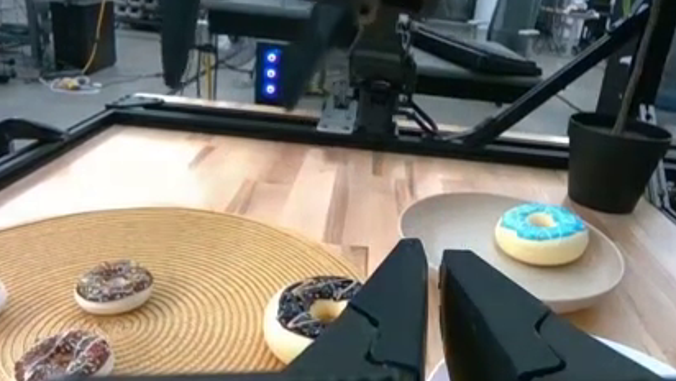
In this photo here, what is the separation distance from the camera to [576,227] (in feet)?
1.573

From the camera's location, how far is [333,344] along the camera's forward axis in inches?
2.54

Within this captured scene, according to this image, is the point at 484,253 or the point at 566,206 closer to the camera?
the point at 484,253

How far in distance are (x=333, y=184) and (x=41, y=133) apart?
15.94 inches

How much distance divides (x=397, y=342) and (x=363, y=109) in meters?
0.810

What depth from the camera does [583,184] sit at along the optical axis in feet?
2.263

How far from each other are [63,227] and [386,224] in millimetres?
319

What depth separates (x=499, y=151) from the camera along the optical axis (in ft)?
2.739

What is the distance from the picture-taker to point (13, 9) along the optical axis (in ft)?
14.930

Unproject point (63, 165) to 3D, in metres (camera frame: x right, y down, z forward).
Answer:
(-0.349, -0.033, 0.712)

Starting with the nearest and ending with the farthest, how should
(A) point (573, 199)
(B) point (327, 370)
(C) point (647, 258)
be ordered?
(B) point (327, 370) → (C) point (647, 258) → (A) point (573, 199)

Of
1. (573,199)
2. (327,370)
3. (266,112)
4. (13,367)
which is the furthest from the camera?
(266,112)

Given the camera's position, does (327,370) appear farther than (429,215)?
No

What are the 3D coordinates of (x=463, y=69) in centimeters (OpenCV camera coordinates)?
(27.0, -25.8, 111.1)

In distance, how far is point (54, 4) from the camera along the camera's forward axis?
4.184 meters

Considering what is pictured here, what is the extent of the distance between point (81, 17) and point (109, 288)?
4.485 metres

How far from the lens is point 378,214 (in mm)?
628

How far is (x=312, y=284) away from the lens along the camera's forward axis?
378mm

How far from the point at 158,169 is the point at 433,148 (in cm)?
41.0

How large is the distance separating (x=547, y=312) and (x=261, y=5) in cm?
128.6

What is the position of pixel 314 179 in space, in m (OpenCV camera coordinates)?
(-0.030, -0.015, 0.718)

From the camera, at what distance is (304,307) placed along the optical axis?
0.352 m
